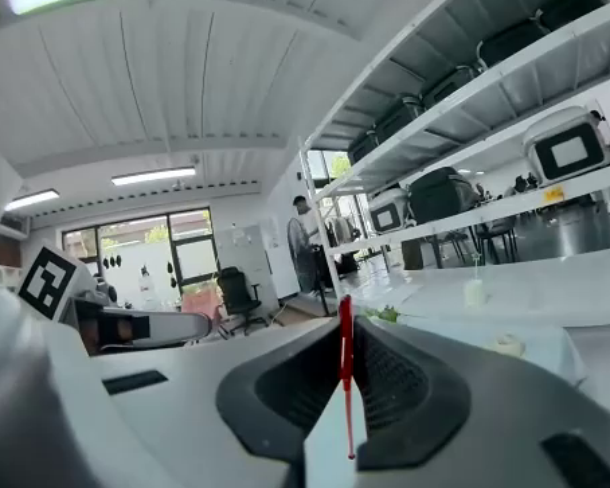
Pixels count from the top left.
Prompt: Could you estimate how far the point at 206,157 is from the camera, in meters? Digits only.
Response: 3.211

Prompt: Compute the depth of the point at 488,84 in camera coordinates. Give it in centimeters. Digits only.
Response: 34.1

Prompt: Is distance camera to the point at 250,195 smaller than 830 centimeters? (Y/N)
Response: Y.

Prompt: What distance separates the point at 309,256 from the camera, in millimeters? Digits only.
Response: 2196

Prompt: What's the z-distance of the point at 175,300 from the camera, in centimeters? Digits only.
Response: 405.1

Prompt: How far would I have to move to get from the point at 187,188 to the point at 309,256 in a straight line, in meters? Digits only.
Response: 3.540

